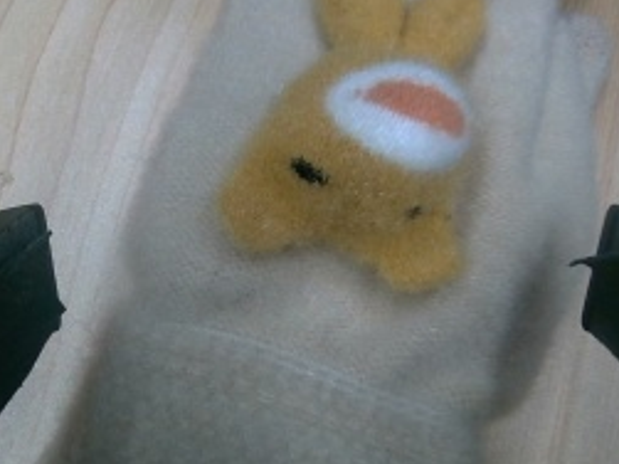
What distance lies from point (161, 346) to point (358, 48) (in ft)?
0.197

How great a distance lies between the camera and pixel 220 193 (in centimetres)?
8.9

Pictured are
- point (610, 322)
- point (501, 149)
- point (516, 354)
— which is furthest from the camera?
point (516, 354)

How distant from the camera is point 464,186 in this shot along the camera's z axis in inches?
3.72

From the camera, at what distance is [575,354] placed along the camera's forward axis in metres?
0.132

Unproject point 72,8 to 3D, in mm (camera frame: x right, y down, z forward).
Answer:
(-68, -64, 150)

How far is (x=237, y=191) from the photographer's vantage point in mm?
86

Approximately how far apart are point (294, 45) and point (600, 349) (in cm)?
10.2

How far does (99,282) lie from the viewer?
13.0 centimetres

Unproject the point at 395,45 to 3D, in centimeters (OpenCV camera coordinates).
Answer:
(1.6, -3.6, 10.3)

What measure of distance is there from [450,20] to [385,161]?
47mm

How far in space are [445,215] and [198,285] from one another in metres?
0.042

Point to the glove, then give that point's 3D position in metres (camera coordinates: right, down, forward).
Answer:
(292, 418), at (-0.003, 0.029, 0.084)

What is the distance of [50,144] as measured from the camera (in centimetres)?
13.9

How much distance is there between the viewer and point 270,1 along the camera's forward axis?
0.116 meters

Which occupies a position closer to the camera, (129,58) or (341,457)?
(341,457)

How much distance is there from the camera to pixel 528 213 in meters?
0.102

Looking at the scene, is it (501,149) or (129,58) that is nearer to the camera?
(501,149)
